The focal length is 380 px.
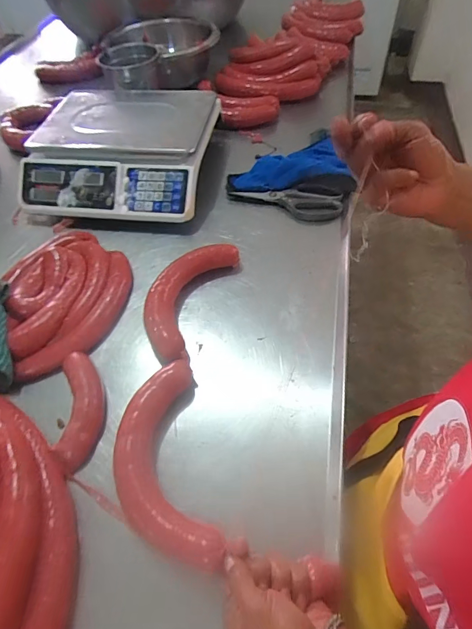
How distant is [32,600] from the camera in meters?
0.346

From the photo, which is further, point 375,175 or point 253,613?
point 375,175

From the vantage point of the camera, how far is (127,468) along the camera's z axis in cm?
40.8

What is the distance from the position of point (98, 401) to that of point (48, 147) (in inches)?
19.36

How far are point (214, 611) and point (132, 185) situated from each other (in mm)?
613

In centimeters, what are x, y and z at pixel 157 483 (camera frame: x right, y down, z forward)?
(-8.3, 17.9, 40.6)

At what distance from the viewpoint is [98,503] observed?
425 mm

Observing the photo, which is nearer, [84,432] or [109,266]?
[84,432]

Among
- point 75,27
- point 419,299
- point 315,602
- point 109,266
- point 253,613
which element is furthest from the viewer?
point 419,299

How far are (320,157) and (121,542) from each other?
0.676 metres

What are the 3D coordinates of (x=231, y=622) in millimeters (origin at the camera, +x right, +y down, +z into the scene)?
(-4, 251, 313)

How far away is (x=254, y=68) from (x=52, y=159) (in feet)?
1.849

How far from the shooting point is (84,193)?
0.676m

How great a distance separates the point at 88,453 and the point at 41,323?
0.667 ft

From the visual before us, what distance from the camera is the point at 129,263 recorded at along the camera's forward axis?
0.646m

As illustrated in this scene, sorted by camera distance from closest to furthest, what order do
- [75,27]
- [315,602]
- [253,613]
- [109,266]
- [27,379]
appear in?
[253,613] < [315,602] < [27,379] < [109,266] < [75,27]

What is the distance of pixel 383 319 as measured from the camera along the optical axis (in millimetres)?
1518

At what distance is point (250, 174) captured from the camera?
2.375ft

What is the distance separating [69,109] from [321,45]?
72.5 cm

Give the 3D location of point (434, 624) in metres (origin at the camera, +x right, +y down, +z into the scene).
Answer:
(0.115, 0.179, 0.222)

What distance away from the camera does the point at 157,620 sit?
368 millimetres

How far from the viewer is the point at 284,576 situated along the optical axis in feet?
1.095

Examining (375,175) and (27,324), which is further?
(27,324)
